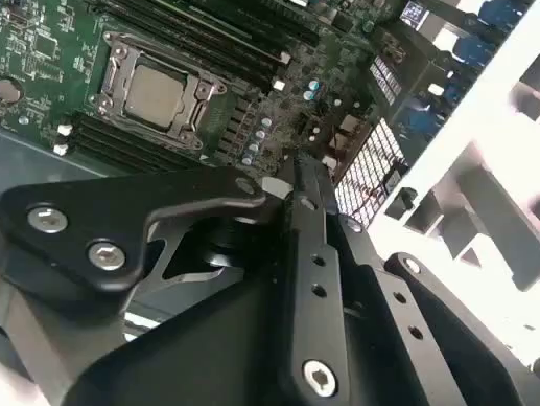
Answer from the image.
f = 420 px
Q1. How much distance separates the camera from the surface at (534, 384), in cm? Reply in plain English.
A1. The surface at (534, 384) is at a depth of 8.9 cm.

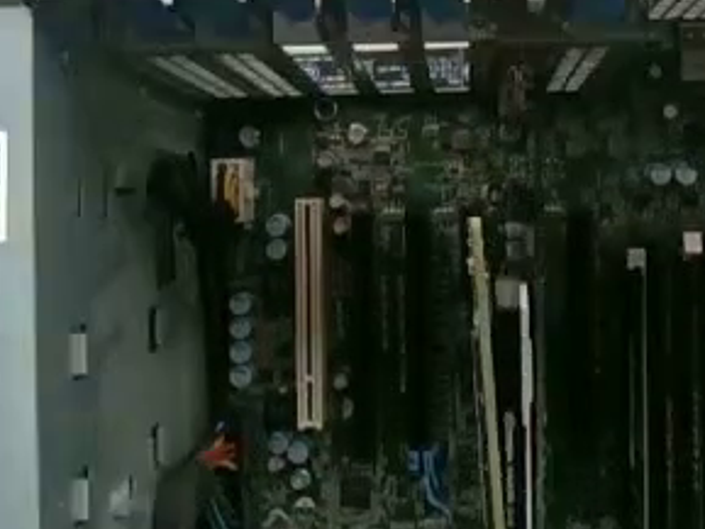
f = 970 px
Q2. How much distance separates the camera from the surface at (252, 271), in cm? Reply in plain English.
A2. The surface at (252, 271) is at a depth of 37.6 cm.

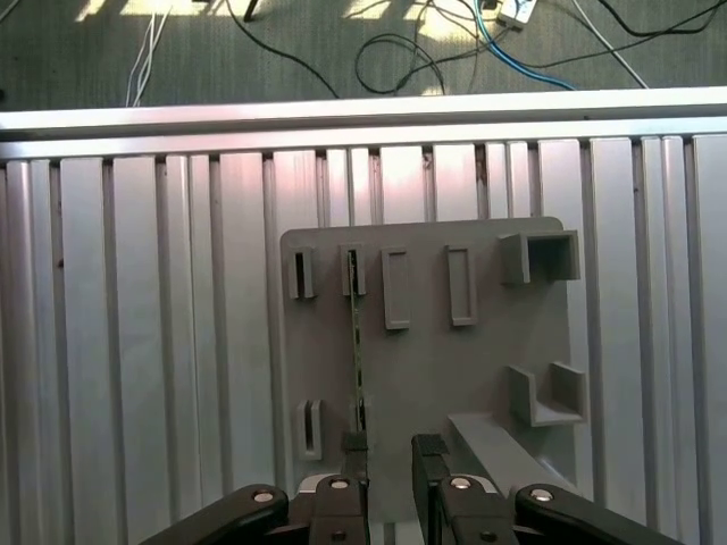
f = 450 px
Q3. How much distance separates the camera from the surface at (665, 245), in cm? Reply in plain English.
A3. The surface at (665, 245) is at a depth of 33.6 cm.

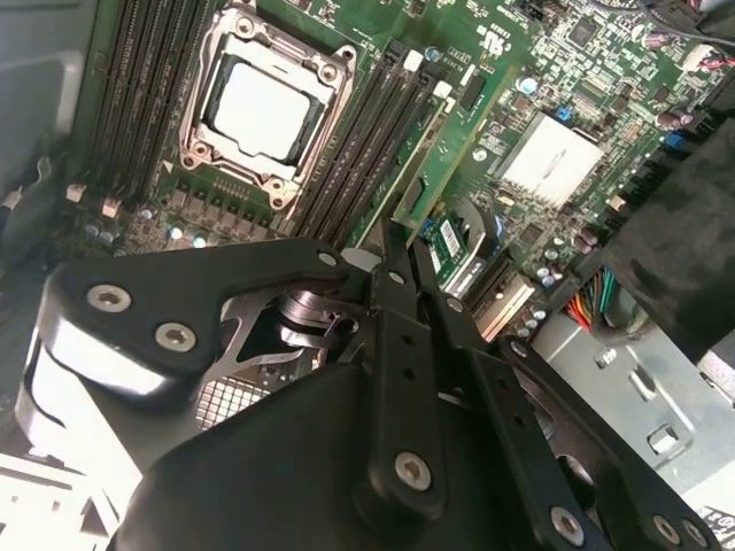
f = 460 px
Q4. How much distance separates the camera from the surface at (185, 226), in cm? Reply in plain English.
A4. The surface at (185, 226) is at a depth of 28.6 cm.

